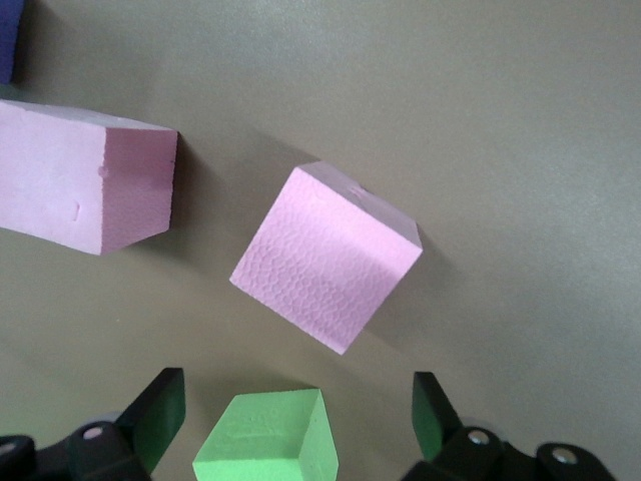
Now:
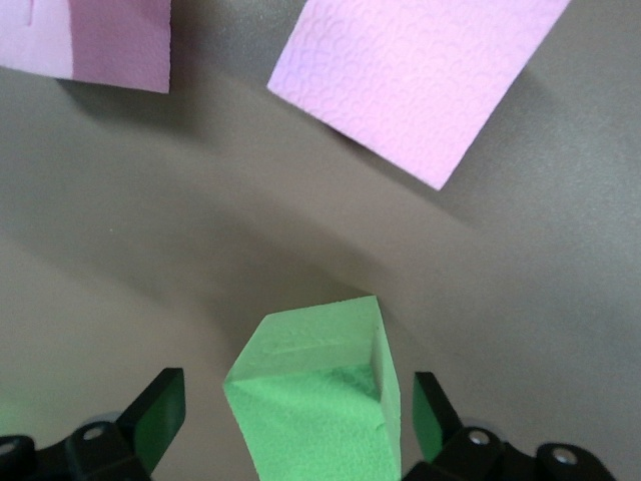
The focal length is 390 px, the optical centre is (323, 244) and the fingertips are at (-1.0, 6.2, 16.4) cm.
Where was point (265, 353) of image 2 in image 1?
[228, 436]
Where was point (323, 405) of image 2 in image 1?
out of view
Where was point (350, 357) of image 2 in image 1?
[286, 449]
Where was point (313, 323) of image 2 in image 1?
[268, 410]
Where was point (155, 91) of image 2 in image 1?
[158, 233]
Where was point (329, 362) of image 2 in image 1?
[271, 451]
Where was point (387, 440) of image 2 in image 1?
out of view
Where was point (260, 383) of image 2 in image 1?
[220, 465]
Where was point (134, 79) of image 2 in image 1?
[143, 233]
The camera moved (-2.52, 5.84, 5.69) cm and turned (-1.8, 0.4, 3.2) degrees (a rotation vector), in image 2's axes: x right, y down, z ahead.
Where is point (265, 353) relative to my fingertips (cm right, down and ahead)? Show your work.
Match in image 1: (228, 436)
Lens distortion: small
Corrected for the turn = (228, 436) rotated by (1.8, -0.4, -3.2) degrees = (237, 426)
Parallax in y = 426 - 353 = 73 px
Pixels from centre = 426 - 244 = 182 px
Depth = (focal length * move down - pixels from centre * move ahead) / parallax = (390 * 5.84 - 182 * 5.69) / 73 = (2277.6 - 1035.58) / 73 = 1242.02 / 73 = 17.0 cm
Right of the camera = (x - centre x) * depth / focal length = (265 - 323) * 17.0 / 390 = -2.5 cm
Down from the camera = (y - centre y) * depth / focal length = (353 - 244) * 17.0 / 390 = 4.8 cm
Offset = (right, down, depth) - fingertips = (-2.5, 4.8, 17.0) - (-1.0, 6.2, 16.4) = (-1.5, -1.4, 0.6) cm
Between the fingers? maybe
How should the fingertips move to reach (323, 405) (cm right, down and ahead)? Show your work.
Match in image 1: out of view, so can't triangulate
Depth by eye ~ 14.5 cm
Right of the camera = (x - centre x) * depth / focal length = (323 - 323) * 14.5 / 390 = 0.0 cm
Down from the camera = (y - centre y) * depth / focal length = (405 - 244) * 14.5 / 390 = 6.0 cm
Offset = (right, down, depth) - fingertips = (0.0, 6.0, 14.5) - (-1.0, 6.2, 16.4) = (1.0, -0.2, -1.9) cm
Between the fingers? yes
